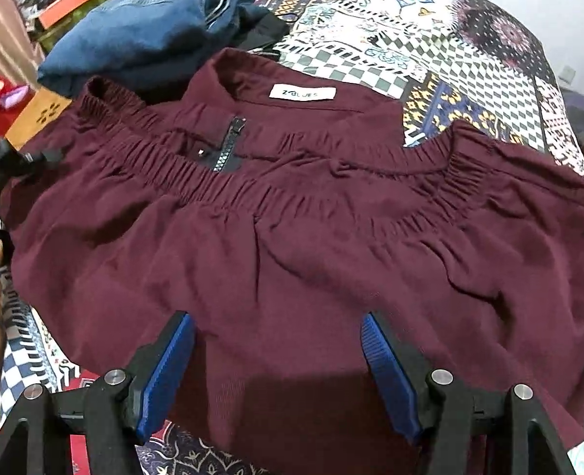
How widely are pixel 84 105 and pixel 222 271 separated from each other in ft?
0.589

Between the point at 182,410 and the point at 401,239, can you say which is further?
the point at 401,239

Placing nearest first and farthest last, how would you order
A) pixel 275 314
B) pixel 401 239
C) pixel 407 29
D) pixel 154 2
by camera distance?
pixel 275 314, pixel 401 239, pixel 154 2, pixel 407 29

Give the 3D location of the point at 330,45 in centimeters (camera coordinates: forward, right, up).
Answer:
(28.9, 4.6, 21.6)

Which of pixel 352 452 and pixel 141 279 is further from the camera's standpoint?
pixel 141 279

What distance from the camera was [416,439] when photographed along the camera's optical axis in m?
0.057

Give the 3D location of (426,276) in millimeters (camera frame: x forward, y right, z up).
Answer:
(139, 67, -19)

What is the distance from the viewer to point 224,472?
0.108 meters

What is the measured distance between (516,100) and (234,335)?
0.477 meters

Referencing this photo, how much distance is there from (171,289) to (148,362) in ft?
0.195

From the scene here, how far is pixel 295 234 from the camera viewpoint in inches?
6.01

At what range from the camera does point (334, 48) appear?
28.6 centimetres

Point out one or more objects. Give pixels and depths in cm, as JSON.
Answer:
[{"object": "patterned bedspread", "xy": [455, 47], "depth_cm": 35.2}, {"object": "maroon jacket", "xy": [314, 242], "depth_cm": 14.9}]

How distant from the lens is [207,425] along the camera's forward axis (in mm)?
105

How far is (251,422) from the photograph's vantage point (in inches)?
4.10

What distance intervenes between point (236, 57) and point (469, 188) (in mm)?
216

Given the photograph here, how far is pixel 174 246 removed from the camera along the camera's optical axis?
0.147 metres

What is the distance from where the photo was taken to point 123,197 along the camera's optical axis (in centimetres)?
15.9
